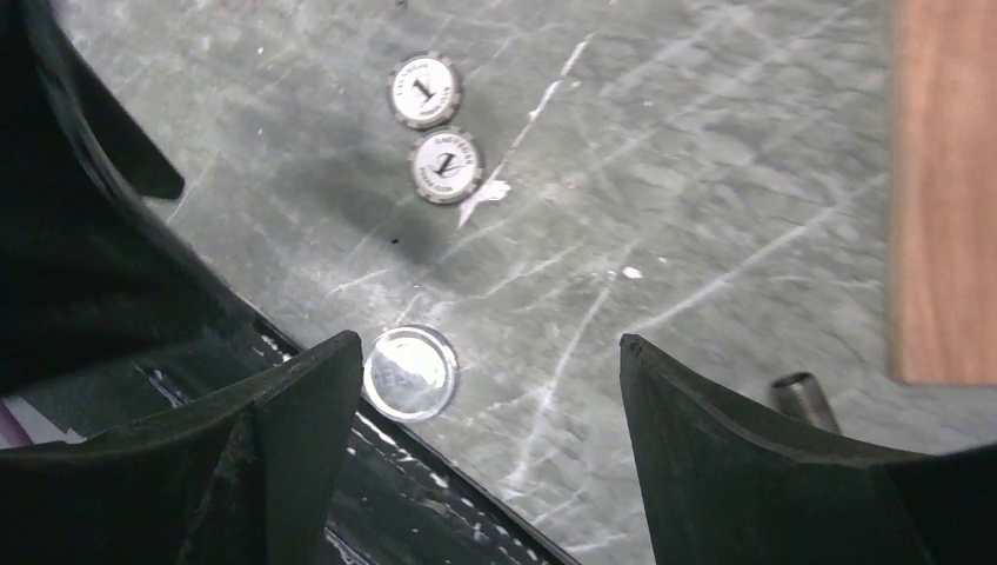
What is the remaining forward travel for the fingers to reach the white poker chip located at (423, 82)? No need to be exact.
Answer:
16 cm
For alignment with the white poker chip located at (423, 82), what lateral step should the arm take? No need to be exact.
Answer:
left by 4 cm
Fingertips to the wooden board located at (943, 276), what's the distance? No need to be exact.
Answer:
20 cm
